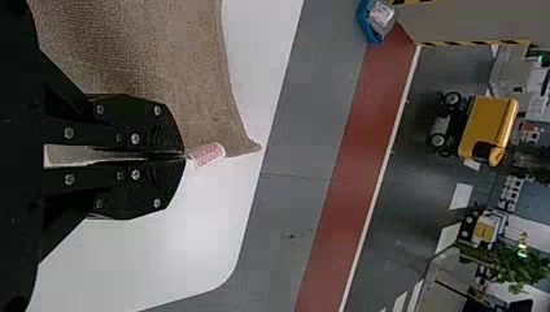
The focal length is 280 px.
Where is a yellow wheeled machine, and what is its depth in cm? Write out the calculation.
Pixel: (470, 133)
Opposite edges: (466, 159), (478, 97)
Apparent size = √((478 − 466)² + (159 − 97)²) = 63 px
Physical size ≈ 74.3 cm
Distance from the camera = focal length × physical size / apparent size = 280 × 74.3 / 63 = 330.2 cm
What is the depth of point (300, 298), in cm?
218.1
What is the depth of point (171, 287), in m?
0.34
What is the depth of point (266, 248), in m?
1.72
